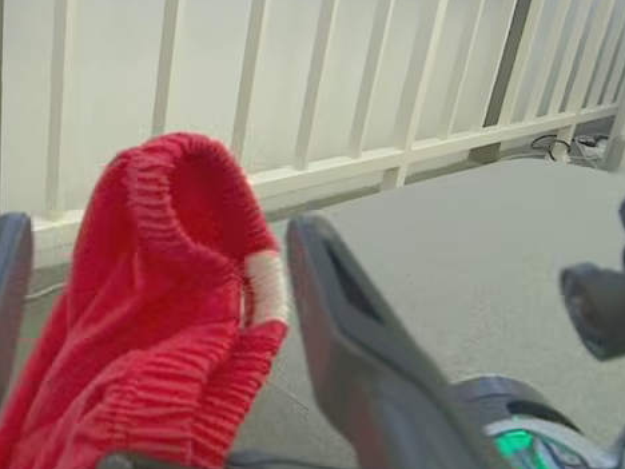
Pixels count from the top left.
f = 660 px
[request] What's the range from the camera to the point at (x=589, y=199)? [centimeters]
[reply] 107.1 centimeters
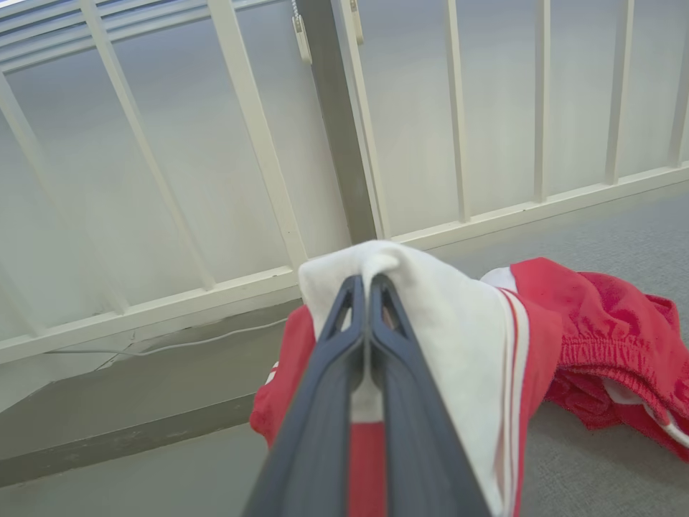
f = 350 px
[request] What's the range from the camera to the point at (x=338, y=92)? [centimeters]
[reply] 81.3 centimeters
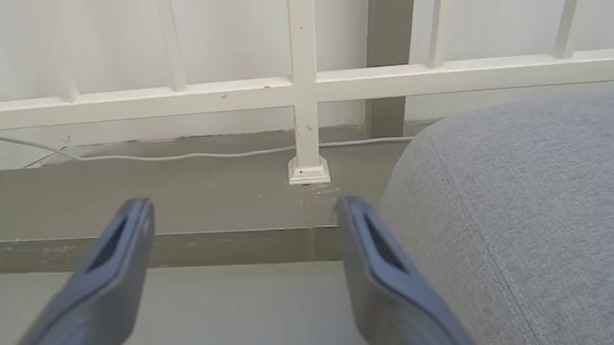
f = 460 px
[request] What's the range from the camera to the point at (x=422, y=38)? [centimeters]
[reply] 91.8 centimeters
